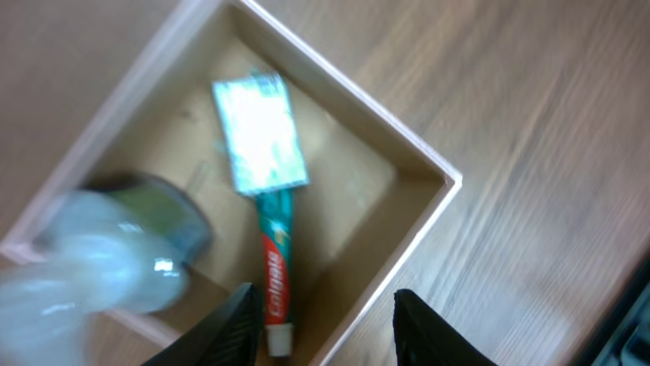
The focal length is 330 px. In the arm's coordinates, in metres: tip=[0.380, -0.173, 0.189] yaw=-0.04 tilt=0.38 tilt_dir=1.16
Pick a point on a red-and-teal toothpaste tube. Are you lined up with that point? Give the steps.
Red-and-teal toothpaste tube: at (274, 202)
Spot straight below the gripper: (292, 199)
Error right in the picture ≈ -0.015 m
Error up in the picture ≈ -0.002 m
Picture right, in the arm's axes = (cos(yaw), sin(yaw)) = (cos(-0.04), sin(-0.04)) = (0.999, -0.040)
Picture up, in the arm's axes = (-sin(yaw), cos(yaw)) = (0.040, 0.999)
Move = error right × picture right + error up × picture up = -0.015 × (0.999, -0.040) + (-0.002) × (0.040, 0.999) = (-0.015, -0.001) m
Target = tip + move = (0.380, -0.173) + (-0.015, -0.001) = (0.365, -0.174) m
Distance to move = √((-0.015)² + (-0.001)²) = 0.015 m
Lined up (within 0.02 m)? 0.015 < 0.02, so yes
